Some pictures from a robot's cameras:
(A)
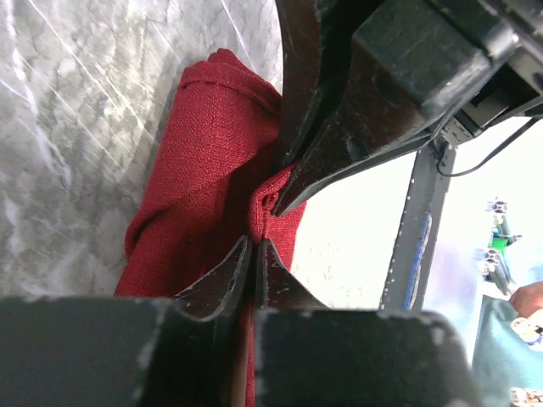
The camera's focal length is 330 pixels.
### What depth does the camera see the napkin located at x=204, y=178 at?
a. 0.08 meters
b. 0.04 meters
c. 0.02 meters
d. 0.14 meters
d. 0.14 meters

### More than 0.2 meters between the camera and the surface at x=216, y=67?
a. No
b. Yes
a. No

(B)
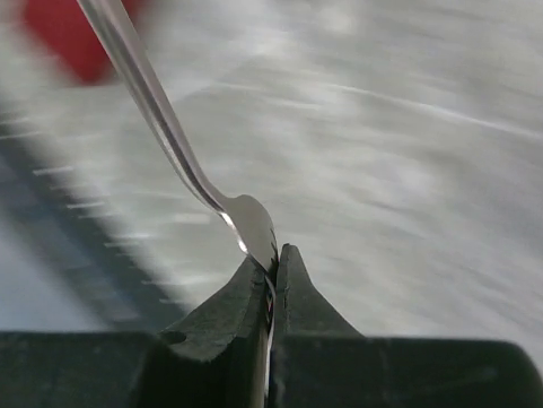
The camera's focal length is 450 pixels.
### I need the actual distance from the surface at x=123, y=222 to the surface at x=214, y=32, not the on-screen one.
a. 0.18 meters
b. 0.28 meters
a. 0.18 meters

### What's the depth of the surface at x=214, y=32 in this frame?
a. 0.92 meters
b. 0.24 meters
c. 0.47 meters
b. 0.24 meters

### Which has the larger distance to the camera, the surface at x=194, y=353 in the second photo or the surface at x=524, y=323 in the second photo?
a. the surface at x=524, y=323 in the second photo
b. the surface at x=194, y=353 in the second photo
a. the surface at x=524, y=323 in the second photo

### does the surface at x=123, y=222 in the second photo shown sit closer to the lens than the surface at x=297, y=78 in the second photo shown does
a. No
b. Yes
a. No

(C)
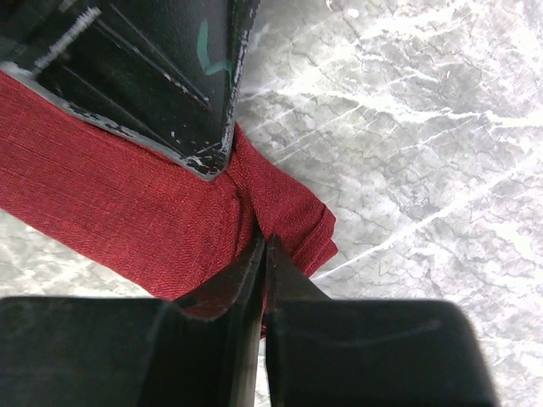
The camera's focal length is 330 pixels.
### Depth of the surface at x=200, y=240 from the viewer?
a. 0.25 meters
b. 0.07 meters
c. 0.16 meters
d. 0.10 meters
c. 0.16 meters

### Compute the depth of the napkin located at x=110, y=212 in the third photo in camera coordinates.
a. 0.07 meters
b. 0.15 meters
b. 0.15 meters

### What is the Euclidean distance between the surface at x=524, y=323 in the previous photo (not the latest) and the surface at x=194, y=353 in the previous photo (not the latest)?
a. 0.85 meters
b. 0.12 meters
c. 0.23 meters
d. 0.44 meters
c. 0.23 meters

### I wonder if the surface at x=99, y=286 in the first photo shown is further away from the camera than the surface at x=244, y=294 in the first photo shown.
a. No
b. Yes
b. Yes

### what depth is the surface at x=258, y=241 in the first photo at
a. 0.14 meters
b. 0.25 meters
a. 0.14 meters

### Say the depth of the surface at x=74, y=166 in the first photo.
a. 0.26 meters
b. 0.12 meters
b. 0.12 meters

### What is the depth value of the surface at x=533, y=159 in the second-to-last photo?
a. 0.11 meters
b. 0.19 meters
b. 0.19 meters

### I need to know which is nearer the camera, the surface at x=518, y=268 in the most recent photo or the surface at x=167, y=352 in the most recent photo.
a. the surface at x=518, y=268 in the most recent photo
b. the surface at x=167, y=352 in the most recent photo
b. the surface at x=167, y=352 in the most recent photo

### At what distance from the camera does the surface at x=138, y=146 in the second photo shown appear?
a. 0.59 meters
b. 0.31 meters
b. 0.31 meters

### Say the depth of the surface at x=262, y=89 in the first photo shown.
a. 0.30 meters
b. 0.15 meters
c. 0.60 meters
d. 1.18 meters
b. 0.15 meters

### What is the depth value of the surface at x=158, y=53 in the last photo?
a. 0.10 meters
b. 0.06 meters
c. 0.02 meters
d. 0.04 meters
a. 0.10 meters

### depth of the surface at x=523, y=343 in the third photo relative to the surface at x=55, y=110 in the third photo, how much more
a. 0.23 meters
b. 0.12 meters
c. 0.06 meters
b. 0.12 meters

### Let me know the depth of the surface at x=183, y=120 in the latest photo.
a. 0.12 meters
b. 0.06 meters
a. 0.12 meters

